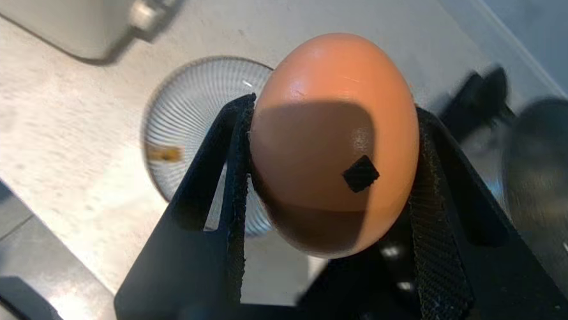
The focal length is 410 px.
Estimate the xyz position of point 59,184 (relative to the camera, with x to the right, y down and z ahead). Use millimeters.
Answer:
(-188, 20, 342)

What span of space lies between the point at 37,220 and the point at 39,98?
0.348ft

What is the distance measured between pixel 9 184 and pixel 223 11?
26.9cm

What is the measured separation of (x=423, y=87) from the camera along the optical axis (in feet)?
1.756

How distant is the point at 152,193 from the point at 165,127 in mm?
63

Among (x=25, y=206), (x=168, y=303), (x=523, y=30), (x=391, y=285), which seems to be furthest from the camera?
(x=523, y=30)

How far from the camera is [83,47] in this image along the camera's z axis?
35.5 cm

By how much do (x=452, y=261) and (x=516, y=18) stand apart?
24.50 inches

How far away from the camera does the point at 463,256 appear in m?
0.081

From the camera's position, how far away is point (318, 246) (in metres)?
0.114

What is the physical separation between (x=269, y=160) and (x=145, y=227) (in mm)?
284

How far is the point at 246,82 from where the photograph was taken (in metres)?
0.432

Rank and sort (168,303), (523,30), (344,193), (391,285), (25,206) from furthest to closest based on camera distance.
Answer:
1. (523,30)
2. (391,285)
3. (25,206)
4. (344,193)
5. (168,303)

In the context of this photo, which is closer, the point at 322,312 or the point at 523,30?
the point at 322,312

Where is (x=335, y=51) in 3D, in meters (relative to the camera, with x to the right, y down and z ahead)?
(0.014, -0.029, 0.107)

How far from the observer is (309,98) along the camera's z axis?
0.333ft

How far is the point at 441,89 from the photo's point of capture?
54.9cm

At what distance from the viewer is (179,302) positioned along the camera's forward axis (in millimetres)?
75

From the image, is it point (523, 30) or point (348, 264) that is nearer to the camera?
point (348, 264)

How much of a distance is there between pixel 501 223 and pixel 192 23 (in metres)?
0.406

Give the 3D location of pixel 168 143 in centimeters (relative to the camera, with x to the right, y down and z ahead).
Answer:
(-10.9, -1.6, 38.3)

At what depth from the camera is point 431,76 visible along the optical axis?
1.800ft
